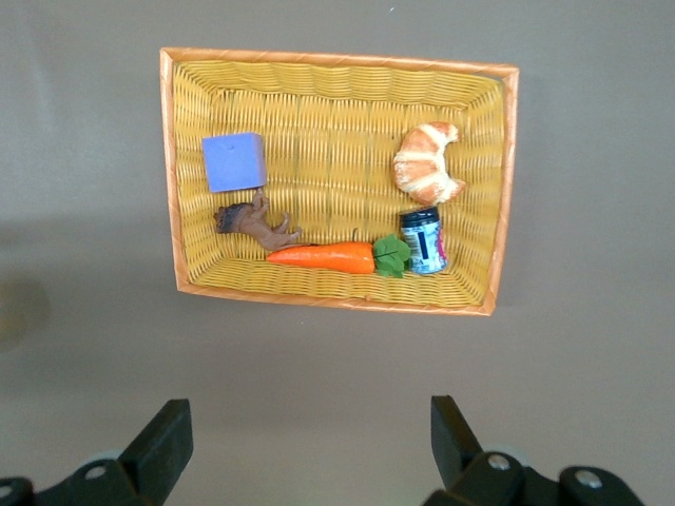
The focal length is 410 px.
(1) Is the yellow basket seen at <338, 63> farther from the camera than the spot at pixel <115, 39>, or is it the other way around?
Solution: The spot at pixel <115, 39>
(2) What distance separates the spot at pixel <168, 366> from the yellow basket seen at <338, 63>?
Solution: 46.9 centimetres
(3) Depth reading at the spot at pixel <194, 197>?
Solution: 50.7 centimetres
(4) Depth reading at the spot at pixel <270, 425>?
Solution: 59.9 centimetres
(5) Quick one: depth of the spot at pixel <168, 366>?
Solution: 59.0 centimetres
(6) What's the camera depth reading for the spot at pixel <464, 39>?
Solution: 48.9 centimetres
